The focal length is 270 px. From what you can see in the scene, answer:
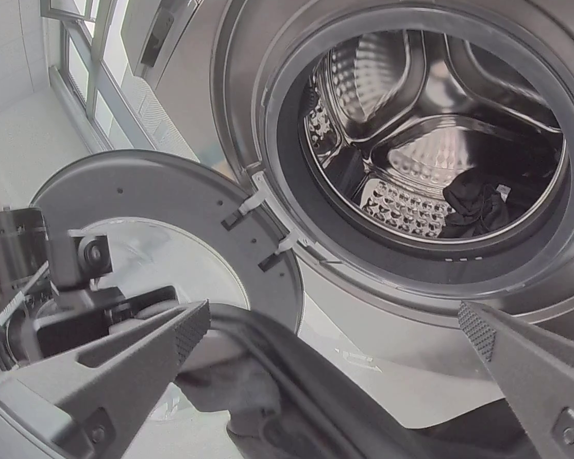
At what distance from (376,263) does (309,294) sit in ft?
0.674

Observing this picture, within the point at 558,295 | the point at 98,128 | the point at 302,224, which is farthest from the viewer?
the point at 98,128

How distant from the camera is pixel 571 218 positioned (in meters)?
0.137

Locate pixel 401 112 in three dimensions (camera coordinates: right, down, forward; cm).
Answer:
(21.0, -21.2, 43.1)

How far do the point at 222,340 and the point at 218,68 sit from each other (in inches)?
9.90

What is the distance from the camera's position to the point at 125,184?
30.6 cm

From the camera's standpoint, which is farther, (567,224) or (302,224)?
(302,224)

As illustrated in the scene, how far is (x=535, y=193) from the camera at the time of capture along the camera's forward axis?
0.277 meters

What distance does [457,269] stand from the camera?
0.295 metres

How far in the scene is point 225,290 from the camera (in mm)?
366

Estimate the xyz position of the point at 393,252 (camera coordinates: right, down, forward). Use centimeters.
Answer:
(14.6, 3.6, 35.7)

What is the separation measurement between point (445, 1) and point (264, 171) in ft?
0.900

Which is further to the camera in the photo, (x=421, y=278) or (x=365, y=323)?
(x=365, y=323)

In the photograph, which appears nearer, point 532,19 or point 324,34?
point 532,19

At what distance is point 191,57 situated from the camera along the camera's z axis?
25.1cm

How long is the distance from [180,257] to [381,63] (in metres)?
0.450

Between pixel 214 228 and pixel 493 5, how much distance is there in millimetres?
350

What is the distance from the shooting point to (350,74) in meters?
0.449

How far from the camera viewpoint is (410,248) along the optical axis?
352 mm

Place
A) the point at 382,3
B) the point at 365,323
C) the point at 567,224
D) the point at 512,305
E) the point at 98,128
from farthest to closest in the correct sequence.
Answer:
the point at 98,128 > the point at 365,323 > the point at 512,305 > the point at 567,224 > the point at 382,3

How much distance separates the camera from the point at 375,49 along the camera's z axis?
383 mm

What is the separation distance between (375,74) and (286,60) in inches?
12.36

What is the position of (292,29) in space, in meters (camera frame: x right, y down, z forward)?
(0.000, -0.157, 0.175)
